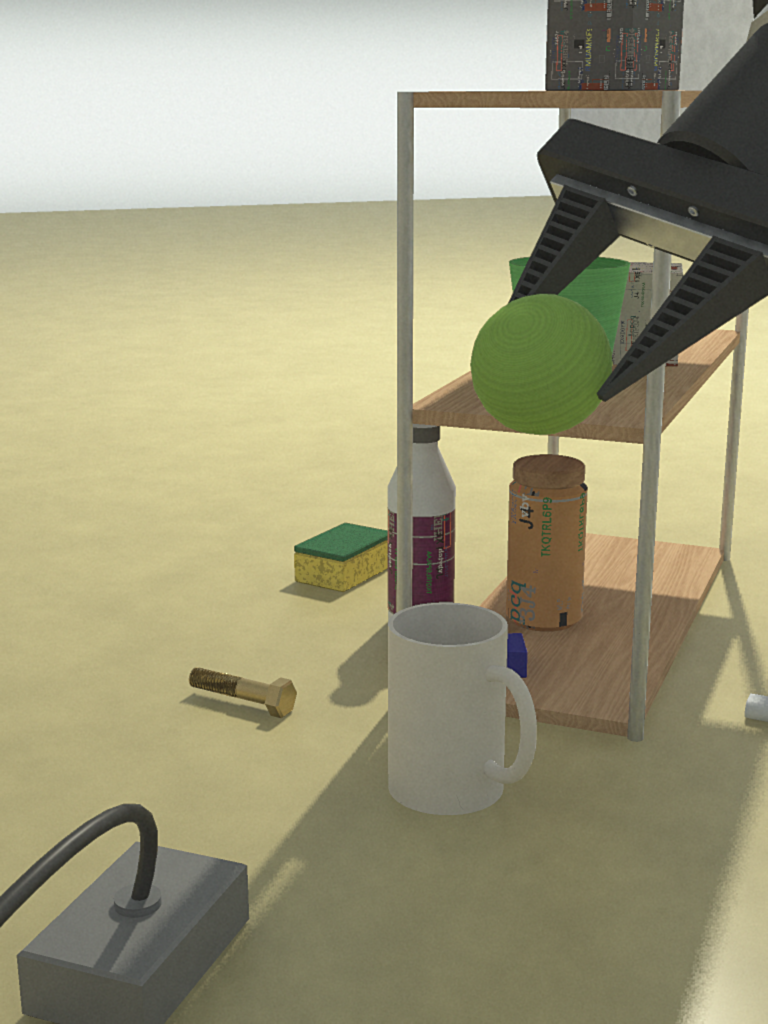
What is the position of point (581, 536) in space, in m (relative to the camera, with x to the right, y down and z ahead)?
(0.160, 0.020, 1.118)

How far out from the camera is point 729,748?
955 millimetres

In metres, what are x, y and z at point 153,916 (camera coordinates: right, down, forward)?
(-0.117, 0.205, 0.697)

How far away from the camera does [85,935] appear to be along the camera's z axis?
682 mm

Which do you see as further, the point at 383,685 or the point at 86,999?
the point at 383,685

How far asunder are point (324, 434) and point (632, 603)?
2.368 ft

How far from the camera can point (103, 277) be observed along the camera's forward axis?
337.0 cm

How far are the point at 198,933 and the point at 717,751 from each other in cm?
41.4

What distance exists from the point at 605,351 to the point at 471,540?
828mm

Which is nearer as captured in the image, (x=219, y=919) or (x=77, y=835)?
(x=77, y=835)

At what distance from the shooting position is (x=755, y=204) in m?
0.570

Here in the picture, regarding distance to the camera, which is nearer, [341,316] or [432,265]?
[341,316]

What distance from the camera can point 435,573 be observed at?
1.138 metres

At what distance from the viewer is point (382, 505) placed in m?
1.516

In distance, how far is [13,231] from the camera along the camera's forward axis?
4.477 m

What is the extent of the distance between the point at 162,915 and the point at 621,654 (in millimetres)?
501

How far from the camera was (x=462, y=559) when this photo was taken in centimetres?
134.1
